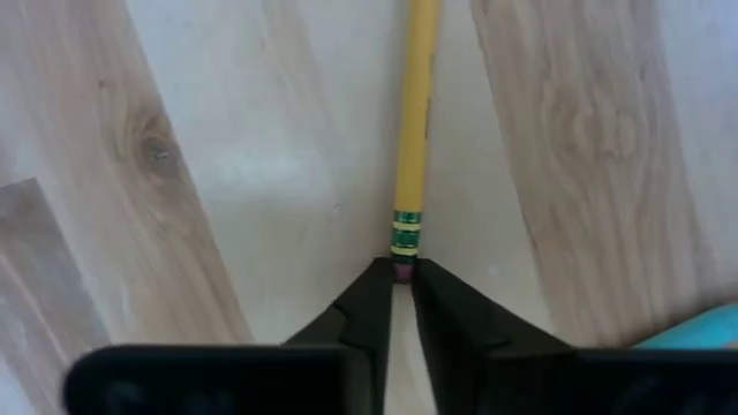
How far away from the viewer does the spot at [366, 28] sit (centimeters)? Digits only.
8.7
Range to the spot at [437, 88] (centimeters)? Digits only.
9.0
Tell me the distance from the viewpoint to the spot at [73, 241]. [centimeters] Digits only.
9.7
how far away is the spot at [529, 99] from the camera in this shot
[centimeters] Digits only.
9.0
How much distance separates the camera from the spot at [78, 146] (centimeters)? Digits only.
9.3
